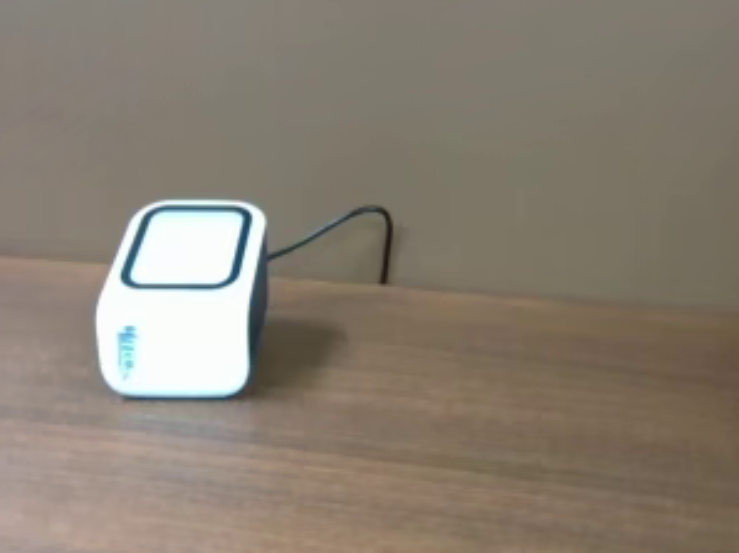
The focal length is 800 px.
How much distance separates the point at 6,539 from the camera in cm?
38.6

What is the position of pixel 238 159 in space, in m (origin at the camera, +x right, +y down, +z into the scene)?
(-0.099, -0.091, 0.643)

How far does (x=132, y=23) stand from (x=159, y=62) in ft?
0.107

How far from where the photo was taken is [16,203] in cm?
71.0

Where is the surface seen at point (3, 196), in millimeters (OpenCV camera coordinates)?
(-303, -66, 710)

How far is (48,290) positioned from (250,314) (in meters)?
0.242

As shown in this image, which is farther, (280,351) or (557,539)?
(280,351)

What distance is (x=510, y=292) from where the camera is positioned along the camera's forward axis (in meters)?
0.633

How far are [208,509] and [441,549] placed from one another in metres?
0.118

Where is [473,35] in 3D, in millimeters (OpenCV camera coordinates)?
(74, -167, 560)

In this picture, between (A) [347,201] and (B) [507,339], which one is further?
(A) [347,201]

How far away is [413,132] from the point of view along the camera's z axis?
599 mm

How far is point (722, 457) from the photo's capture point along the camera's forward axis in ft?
1.390

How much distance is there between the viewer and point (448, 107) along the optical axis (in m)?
0.586

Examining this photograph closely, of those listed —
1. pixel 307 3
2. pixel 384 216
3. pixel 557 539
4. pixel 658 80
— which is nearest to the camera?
pixel 557 539

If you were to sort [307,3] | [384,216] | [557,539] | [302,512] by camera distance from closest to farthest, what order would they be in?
[557,539] → [302,512] → [307,3] → [384,216]

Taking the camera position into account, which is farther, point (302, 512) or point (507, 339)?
point (507, 339)

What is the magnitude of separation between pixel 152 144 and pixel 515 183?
286mm

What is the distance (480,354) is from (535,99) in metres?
0.186

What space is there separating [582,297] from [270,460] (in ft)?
0.983

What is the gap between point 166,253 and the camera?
51.8 centimetres

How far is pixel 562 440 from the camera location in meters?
0.444

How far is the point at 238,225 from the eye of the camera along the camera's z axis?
0.535 m
